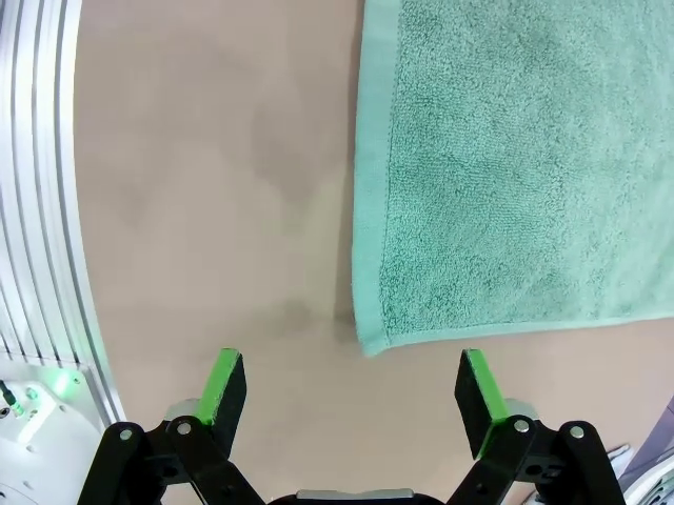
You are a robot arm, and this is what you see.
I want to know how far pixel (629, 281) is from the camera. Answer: 23.2 cm
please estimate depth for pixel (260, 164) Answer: 17.5 cm
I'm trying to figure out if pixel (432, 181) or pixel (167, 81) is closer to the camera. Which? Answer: pixel (167, 81)
